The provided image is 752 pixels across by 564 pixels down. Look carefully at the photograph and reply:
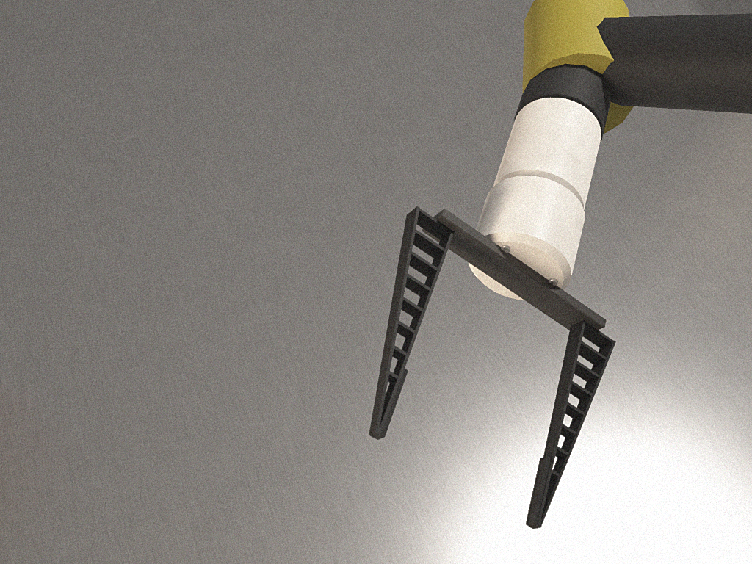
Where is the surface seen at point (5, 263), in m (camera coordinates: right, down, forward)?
(-0.660, -0.033, 1.402)

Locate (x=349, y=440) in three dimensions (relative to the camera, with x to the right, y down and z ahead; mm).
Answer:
(-41, 244, 1210)

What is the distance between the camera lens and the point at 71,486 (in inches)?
45.75

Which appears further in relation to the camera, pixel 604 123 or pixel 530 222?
pixel 604 123

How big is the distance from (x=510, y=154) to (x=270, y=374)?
879 mm

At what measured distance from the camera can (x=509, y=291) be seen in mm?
451

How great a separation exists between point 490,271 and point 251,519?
82.2 cm

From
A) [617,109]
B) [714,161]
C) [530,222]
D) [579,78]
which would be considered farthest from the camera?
[714,161]

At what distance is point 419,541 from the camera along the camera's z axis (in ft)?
3.676

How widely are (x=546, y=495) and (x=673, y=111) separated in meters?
1.460

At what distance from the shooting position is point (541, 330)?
4.369ft

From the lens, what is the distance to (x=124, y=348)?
4.270 feet

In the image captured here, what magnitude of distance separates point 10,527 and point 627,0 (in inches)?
67.01

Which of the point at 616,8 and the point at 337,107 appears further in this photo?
the point at 337,107

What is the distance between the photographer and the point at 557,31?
0.508 m

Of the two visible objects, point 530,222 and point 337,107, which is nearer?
point 530,222

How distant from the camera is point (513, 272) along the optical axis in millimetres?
426

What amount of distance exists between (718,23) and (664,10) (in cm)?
157.7

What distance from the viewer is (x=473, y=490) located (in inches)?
45.90

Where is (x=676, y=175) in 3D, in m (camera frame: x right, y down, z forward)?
(0.591, -0.209, 1.547)

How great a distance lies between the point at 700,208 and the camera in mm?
1497

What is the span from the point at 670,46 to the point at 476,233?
0.170 metres

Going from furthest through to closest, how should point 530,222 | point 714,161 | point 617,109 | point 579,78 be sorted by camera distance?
point 714,161 → point 617,109 → point 579,78 → point 530,222
